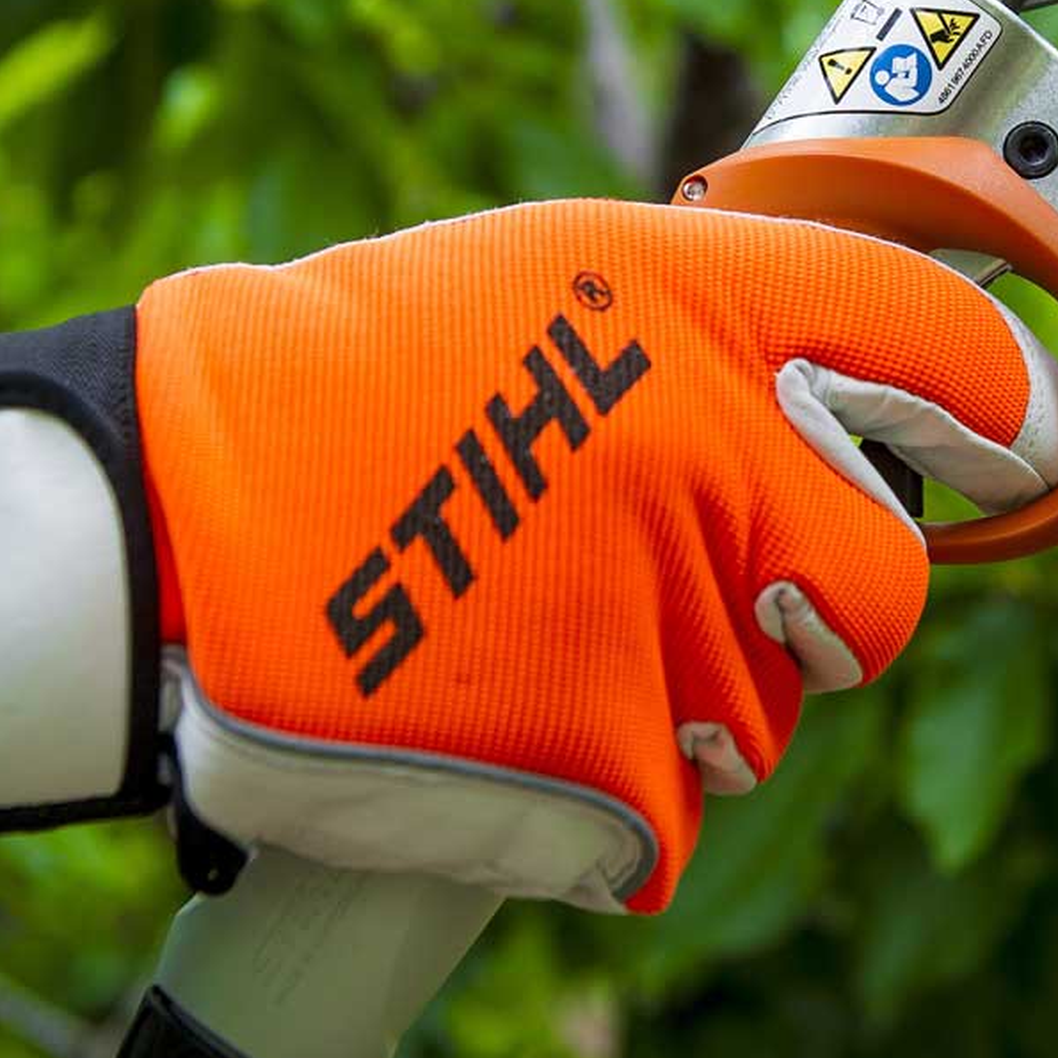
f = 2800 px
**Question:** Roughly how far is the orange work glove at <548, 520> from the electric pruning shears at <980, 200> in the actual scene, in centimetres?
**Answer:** roughly 8.1 centimetres

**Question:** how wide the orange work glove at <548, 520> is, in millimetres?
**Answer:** Probably around 97 millimetres.

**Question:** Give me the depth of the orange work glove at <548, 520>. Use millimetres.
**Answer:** Looks like 379 millimetres.

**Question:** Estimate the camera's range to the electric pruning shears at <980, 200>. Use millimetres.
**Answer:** Estimated at 410 millimetres.

